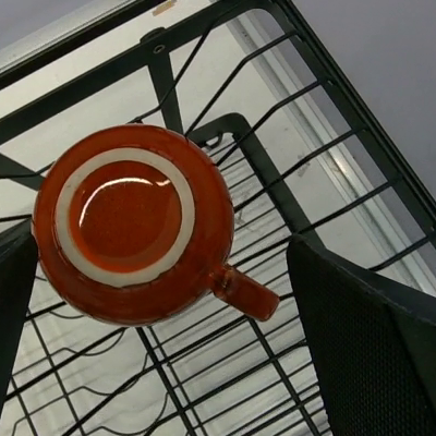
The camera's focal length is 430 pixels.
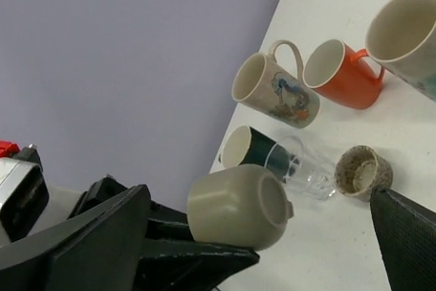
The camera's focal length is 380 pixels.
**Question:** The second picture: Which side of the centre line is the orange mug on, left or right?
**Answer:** right

